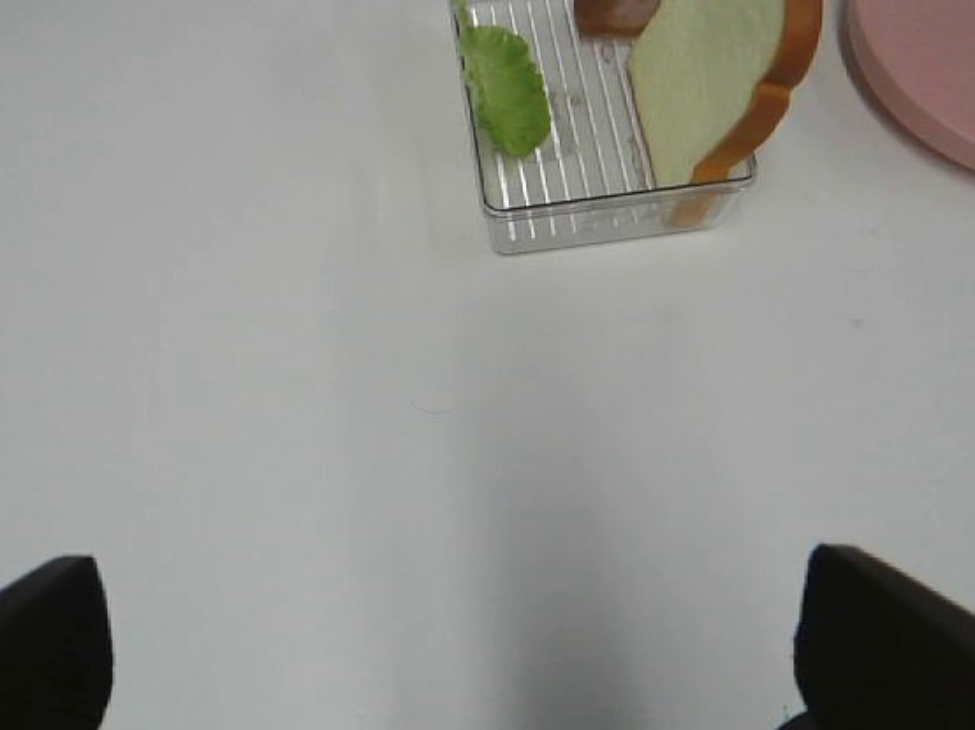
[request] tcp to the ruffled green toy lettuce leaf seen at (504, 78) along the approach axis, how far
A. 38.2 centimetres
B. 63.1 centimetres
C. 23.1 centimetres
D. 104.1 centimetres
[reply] A
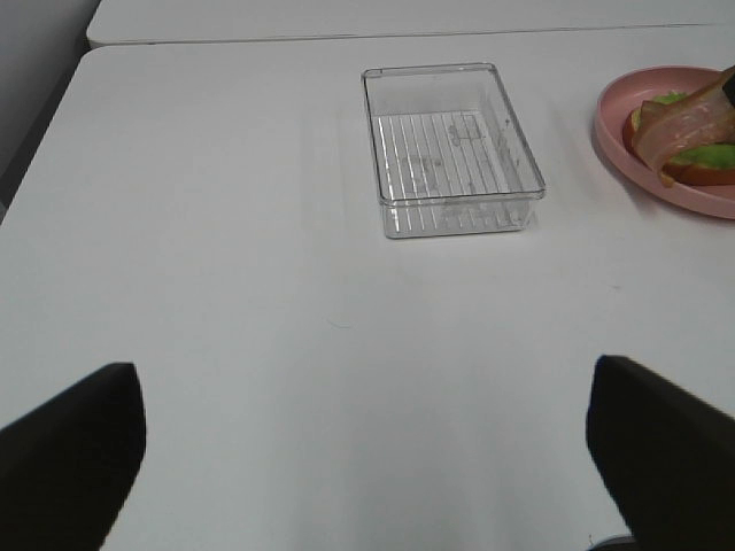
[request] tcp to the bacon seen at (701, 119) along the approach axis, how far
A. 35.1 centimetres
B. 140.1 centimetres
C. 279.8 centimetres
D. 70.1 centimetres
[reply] A
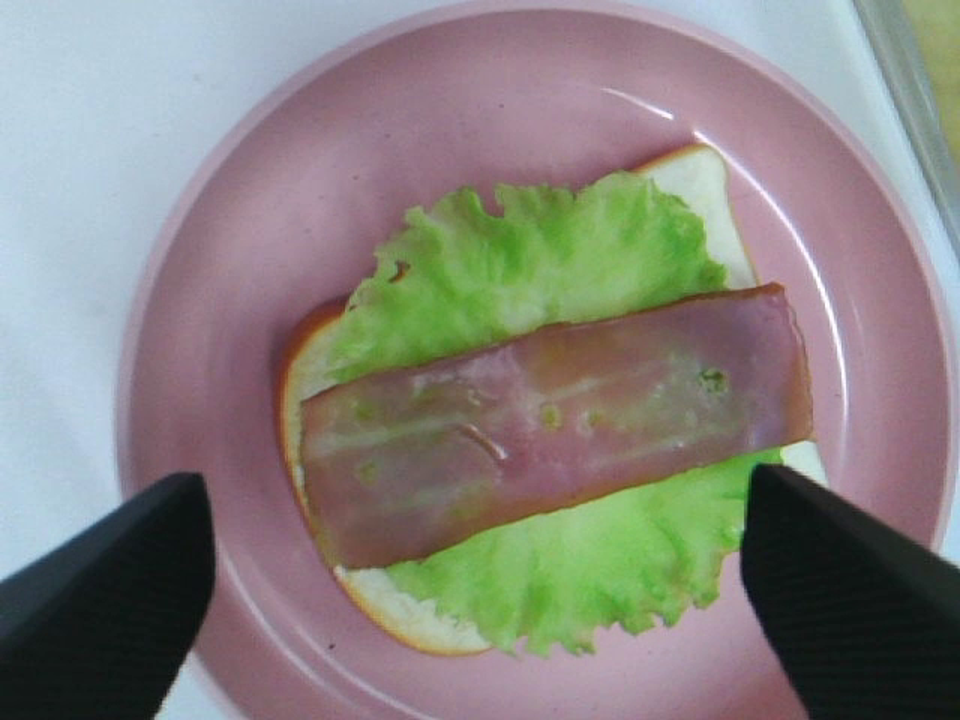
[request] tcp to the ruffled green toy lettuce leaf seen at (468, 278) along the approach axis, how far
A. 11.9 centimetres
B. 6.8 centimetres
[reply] B
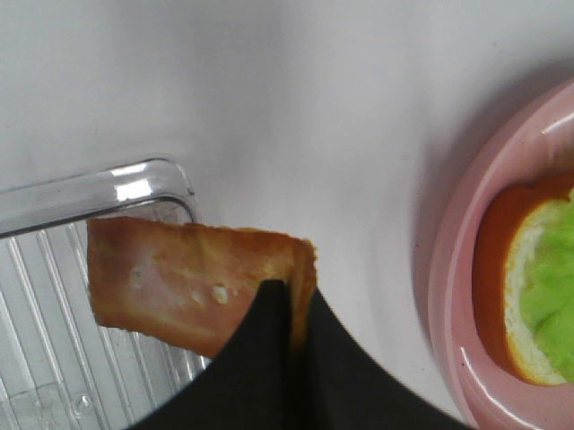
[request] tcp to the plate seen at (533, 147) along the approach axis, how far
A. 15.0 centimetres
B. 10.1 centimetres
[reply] B
